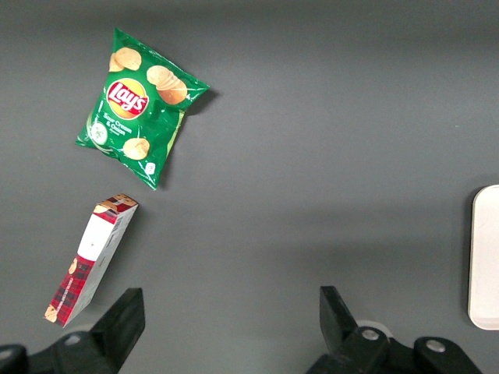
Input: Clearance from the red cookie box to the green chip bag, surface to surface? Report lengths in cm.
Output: 4.7
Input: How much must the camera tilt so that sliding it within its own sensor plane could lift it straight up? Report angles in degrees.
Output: 80
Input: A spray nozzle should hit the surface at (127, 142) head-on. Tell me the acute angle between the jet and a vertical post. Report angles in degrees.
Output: 17
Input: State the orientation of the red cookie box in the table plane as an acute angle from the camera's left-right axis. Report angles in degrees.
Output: 61
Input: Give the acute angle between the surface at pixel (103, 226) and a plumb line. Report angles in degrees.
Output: 81
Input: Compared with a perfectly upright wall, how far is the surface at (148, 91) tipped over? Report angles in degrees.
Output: 74
